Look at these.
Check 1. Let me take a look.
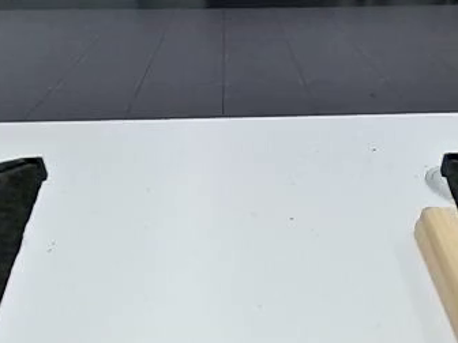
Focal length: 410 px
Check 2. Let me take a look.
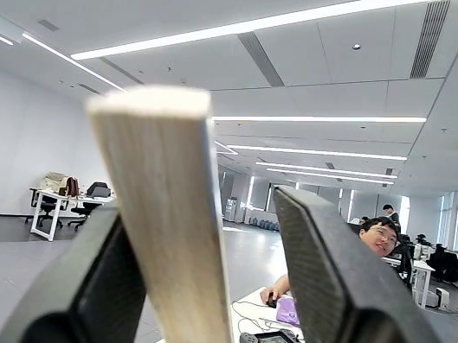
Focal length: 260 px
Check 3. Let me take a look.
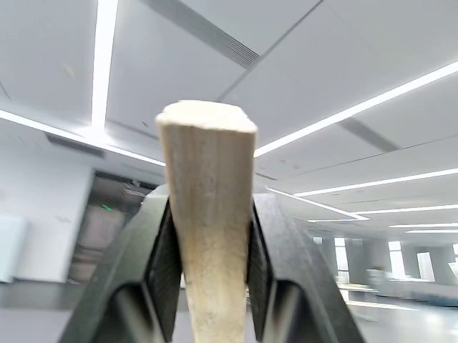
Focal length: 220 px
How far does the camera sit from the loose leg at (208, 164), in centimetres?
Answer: 5.9 centimetres
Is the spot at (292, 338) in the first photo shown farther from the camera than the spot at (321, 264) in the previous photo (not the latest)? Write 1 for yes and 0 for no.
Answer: 1
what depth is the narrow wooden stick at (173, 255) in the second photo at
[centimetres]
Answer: 6.8 centimetres
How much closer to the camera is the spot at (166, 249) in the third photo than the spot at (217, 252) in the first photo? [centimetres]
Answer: 24.5 centimetres
